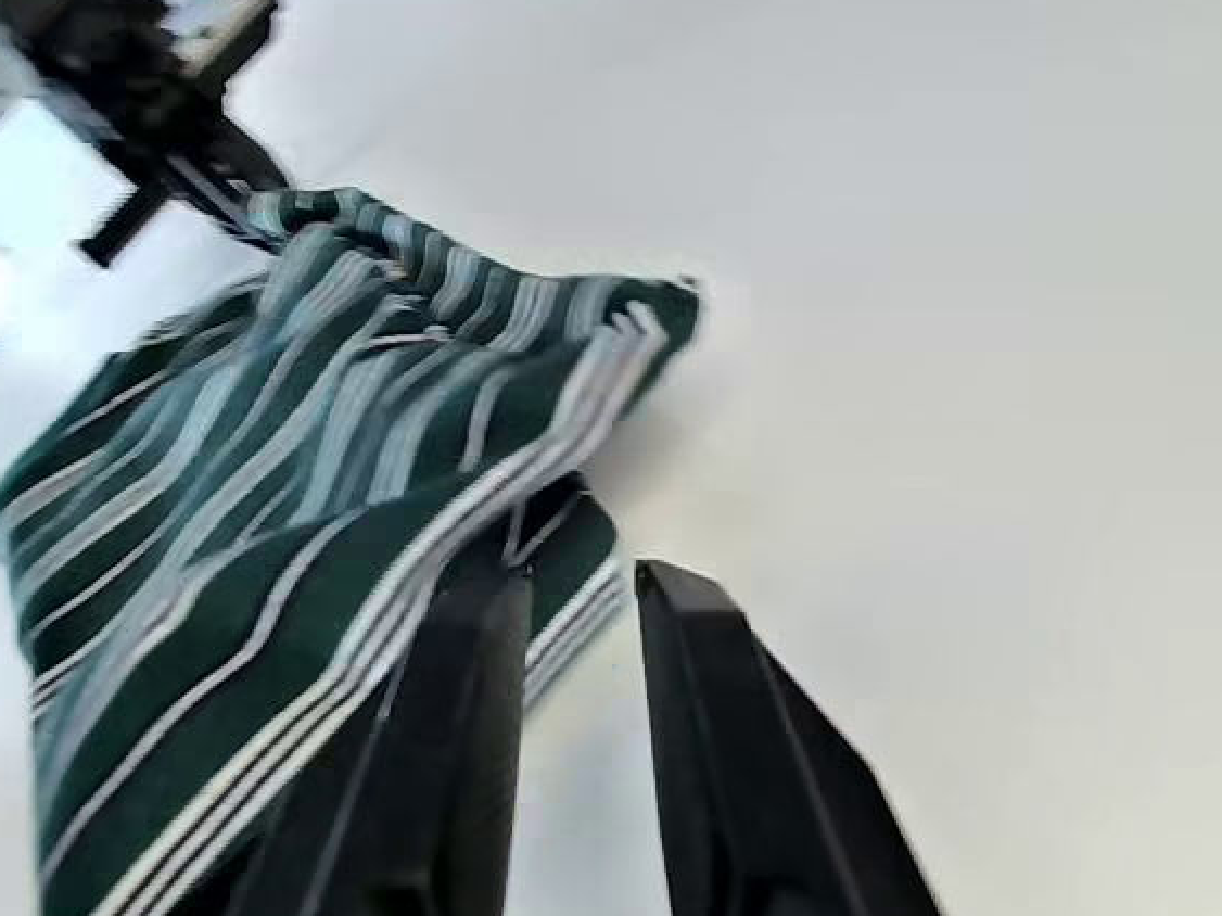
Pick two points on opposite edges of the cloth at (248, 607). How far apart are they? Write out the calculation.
Actual span ≈ 20.0 cm
Edges: (39, 836), (552, 278)
Apparent span = √((552 − 39)² + (836 − 278)²) = 758 px
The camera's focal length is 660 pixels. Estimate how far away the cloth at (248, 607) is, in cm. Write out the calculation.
Depth = focal length × actual span ÷ apparent span = 660 × 20.0 ÷ 758 = 17.4 cm
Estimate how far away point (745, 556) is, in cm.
16.0
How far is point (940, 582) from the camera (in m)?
0.14
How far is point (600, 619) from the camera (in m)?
0.16
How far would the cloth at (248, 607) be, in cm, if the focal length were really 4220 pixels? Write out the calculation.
Depth = focal length × actual span ÷ apparent span = 4220 × 20.0 ÷ 758 = 111.3 cm
